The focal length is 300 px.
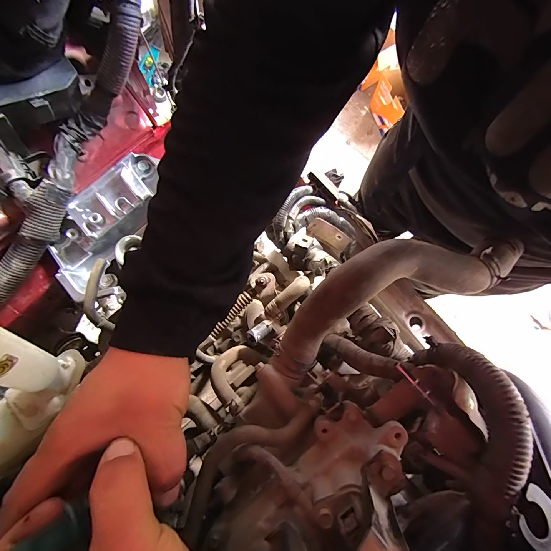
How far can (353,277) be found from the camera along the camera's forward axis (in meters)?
0.283

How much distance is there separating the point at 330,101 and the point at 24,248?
42.1 cm

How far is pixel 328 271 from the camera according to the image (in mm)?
450

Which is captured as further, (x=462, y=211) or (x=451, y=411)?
(x=462, y=211)

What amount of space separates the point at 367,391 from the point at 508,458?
174 mm

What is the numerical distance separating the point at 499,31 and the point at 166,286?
262 mm

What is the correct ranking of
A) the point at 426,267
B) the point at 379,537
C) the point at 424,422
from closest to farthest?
1. the point at 379,537
2. the point at 424,422
3. the point at 426,267

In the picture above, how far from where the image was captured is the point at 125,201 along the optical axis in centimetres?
43.3

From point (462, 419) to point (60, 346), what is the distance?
56.1cm

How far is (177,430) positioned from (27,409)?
0.124 metres

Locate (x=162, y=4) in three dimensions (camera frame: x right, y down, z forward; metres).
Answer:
(-0.180, -0.433, 0.470)

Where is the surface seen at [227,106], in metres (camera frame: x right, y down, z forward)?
(-0.040, -0.140, 0.244)

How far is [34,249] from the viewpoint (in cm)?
39.9

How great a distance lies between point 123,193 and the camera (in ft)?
1.457

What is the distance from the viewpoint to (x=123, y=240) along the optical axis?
1.434ft

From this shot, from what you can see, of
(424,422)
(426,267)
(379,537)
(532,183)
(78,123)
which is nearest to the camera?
(379,537)

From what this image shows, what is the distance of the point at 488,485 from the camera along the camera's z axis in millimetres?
193

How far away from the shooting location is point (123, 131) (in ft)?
1.475

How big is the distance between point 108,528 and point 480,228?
16.32 inches

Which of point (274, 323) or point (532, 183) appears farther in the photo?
point (274, 323)

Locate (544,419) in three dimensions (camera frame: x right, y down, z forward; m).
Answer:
(0.200, 0.107, 0.221)

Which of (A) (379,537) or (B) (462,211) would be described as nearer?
(A) (379,537)

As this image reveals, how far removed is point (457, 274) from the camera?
0.298 m
